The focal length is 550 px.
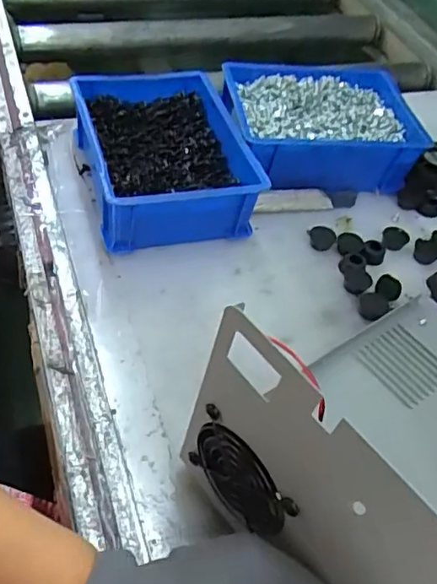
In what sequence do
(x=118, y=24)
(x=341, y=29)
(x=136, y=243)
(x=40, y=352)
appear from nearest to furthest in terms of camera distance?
(x=40, y=352), (x=136, y=243), (x=118, y=24), (x=341, y=29)

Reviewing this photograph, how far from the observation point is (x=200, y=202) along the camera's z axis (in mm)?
478

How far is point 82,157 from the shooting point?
0.56m

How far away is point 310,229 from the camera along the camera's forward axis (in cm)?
55.2

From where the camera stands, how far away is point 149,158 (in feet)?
1.76

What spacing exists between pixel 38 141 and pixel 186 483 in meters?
0.39

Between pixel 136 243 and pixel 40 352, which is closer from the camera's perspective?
pixel 40 352

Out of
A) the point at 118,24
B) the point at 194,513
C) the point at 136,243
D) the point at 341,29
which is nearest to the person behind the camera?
the point at 194,513

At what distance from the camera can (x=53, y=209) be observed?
513mm

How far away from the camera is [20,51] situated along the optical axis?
76.6 cm

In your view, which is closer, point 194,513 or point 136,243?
point 194,513

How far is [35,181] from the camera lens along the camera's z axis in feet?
1.75

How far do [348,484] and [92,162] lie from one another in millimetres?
423

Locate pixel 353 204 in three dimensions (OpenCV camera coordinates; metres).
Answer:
(0.139, -0.091, 0.599)

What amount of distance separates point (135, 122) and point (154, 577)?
438mm

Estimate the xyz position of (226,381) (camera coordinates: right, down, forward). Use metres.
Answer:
(0.004, 0.045, 0.280)

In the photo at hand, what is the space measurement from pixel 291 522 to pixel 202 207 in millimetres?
284

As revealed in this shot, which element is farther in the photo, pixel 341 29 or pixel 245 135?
pixel 341 29

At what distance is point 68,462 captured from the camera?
1.180 ft

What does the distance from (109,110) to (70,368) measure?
0.920 ft

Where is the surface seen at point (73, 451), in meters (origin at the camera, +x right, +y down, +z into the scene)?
(-0.098, 0.108, 0.365)

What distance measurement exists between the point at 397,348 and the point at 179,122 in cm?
30.8

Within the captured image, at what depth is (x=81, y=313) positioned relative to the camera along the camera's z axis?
443mm
